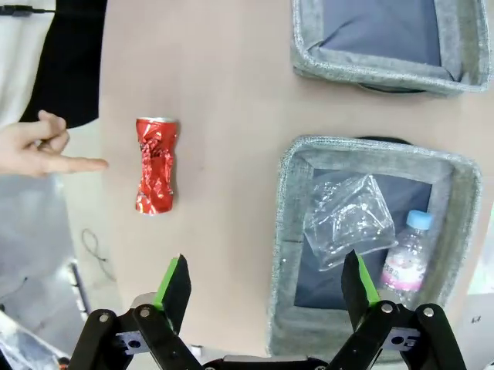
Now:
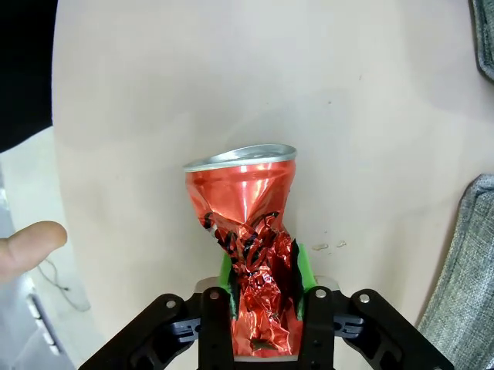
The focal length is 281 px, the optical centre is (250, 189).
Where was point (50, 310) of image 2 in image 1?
[87, 278]
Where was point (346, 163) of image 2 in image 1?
[208, 127]
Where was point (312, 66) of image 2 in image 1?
[193, 87]
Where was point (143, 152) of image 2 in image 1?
[133, 123]
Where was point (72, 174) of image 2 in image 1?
[106, 132]
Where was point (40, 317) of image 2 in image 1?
[77, 285]
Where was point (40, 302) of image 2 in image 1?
[79, 271]
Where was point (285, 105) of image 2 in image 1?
[182, 104]
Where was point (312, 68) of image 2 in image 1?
[193, 88]
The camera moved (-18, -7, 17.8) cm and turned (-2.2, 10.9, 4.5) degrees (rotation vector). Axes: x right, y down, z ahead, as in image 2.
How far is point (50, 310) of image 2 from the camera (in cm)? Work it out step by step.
In image 1: (87, 278)
Lens distortion: too large to triangulate
Depth by eye ≈ 131.1 cm
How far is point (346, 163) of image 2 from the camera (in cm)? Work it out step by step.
In image 1: (208, 127)
Lens distortion: small
Corrected for the turn = (208, 127) rotated by (2.2, -10.9, -4.5) degrees = (145, 118)
Shift in x = 145 − 346 = -201 px
Pixels from centre = 145 − 250 = -105 px
Depth = (focal length × move right − pixels from centre × move ahead) / shift = (281 × (-18) − (-105) × 17.8) / (-201) = (-5058 − (-1869)) / (-201) = -3189 / (-201) = 15.9 cm
